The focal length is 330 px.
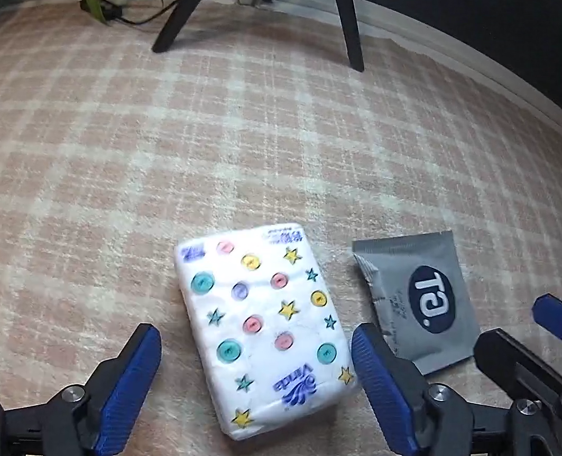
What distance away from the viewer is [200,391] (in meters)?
0.12

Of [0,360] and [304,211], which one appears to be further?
[304,211]

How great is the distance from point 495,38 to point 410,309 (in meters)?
0.45

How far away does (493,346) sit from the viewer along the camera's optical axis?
3.92 inches

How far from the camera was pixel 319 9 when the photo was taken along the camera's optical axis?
0.31m

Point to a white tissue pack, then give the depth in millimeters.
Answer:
(264, 327), 106 millimeters

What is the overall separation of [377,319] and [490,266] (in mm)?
104

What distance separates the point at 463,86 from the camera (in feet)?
1.05

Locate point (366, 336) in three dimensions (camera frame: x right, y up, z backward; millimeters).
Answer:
(29, -36, -103)

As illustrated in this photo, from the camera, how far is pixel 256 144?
186mm

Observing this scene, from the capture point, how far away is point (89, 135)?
0.16 metres

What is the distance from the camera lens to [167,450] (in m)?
0.10

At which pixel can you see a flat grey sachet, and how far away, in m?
[418,299], 0.151 m

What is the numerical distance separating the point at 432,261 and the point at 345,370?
0.09m

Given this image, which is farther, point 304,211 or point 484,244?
point 484,244

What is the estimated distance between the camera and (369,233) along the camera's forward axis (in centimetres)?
17.3

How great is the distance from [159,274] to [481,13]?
490mm

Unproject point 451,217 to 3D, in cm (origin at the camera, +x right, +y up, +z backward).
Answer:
(11.5, 0.8, -19.7)

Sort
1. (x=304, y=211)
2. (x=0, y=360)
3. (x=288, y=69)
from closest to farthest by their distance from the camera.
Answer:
(x=0, y=360)
(x=304, y=211)
(x=288, y=69)
